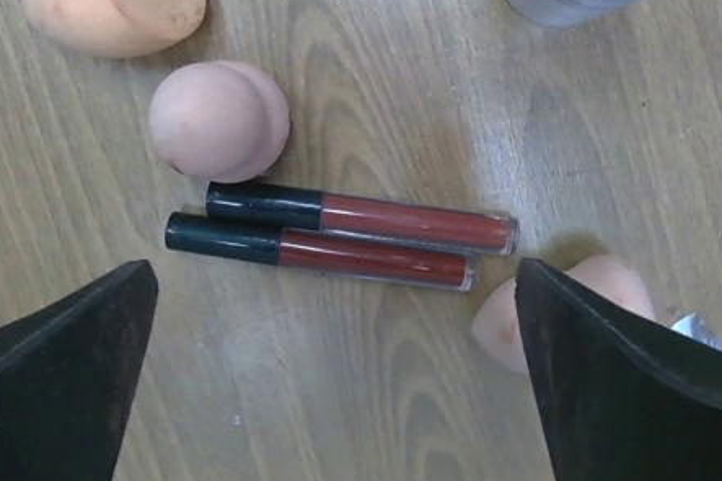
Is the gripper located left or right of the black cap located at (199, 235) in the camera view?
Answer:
right
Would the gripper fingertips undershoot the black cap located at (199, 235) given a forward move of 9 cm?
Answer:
no
